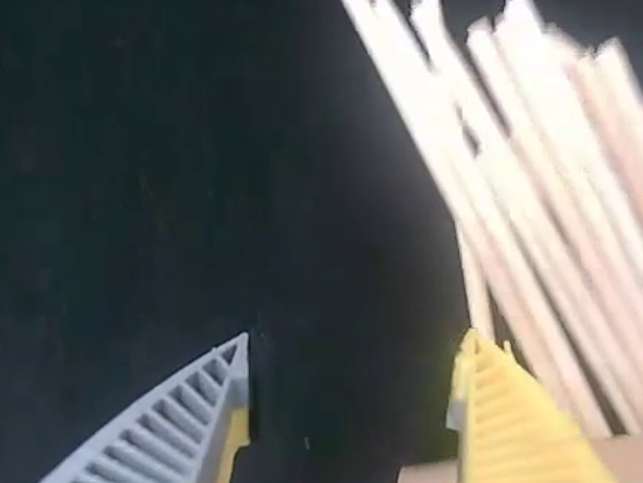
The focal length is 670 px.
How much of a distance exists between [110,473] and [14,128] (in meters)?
0.124

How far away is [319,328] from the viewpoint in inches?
7.38

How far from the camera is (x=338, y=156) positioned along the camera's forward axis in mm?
187

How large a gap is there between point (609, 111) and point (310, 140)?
0.269 feet

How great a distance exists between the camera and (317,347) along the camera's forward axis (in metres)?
0.187

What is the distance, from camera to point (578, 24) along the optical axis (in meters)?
0.188

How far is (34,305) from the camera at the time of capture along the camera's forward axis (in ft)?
0.609

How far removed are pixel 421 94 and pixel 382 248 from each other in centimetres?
4.4

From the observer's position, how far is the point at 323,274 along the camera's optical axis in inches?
7.38

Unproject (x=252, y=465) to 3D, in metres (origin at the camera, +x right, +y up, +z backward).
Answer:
(-0.019, -0.063, -0.187)

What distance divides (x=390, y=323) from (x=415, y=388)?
0.77 inches

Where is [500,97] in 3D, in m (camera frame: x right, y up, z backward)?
(0.049, 0.040, -0.186)

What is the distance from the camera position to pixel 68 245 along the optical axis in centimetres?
18.6

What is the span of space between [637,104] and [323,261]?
9.6cm

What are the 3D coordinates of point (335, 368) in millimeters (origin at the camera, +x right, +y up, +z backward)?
(4, -35, -187)

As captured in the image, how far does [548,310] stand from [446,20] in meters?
0.085

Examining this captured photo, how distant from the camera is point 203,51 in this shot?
7.34 inches

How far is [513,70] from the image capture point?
0.186 metres
